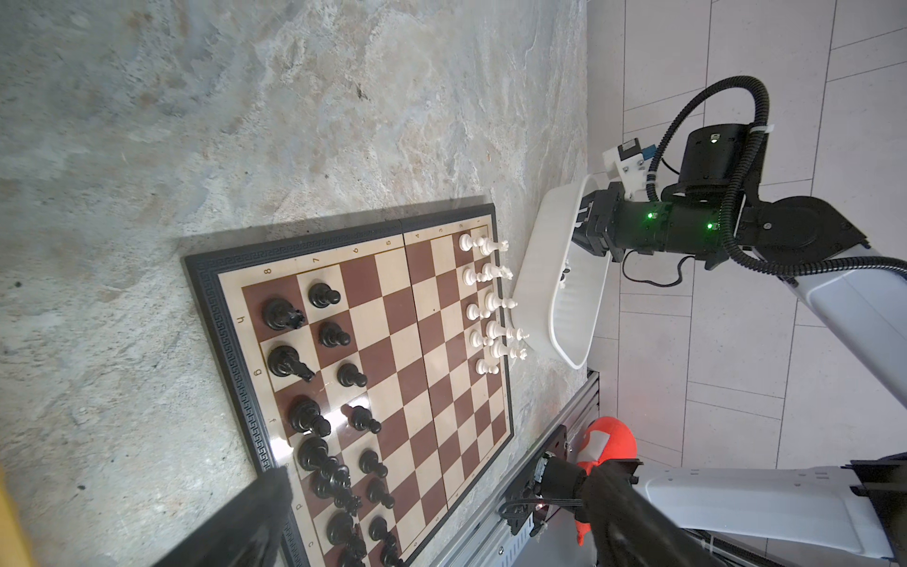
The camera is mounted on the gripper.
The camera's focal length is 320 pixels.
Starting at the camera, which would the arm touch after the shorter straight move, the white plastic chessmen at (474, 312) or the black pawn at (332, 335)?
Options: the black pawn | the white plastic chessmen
the black pawn
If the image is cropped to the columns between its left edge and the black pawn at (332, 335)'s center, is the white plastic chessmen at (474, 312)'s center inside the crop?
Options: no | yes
no
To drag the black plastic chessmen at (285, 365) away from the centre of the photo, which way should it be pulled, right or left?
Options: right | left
left
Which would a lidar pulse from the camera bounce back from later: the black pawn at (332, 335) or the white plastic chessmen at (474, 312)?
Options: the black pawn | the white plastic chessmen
the white plastic chessmen
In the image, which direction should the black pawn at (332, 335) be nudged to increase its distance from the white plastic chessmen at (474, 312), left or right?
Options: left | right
left
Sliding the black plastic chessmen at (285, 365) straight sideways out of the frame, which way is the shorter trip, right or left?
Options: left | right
left
